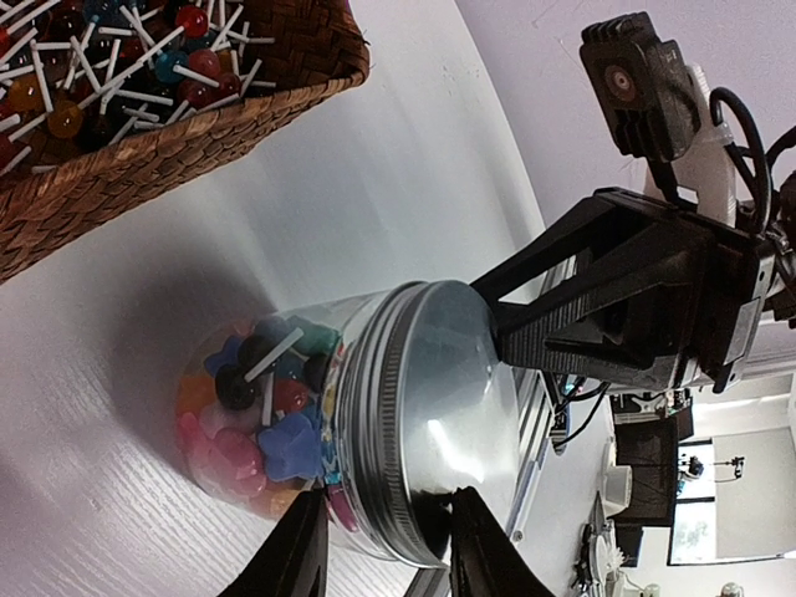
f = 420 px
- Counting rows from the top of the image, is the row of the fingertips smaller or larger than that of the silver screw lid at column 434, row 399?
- larger
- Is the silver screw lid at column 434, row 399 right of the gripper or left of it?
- right
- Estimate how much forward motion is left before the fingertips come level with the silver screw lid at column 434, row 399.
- ~2.0 centimeters
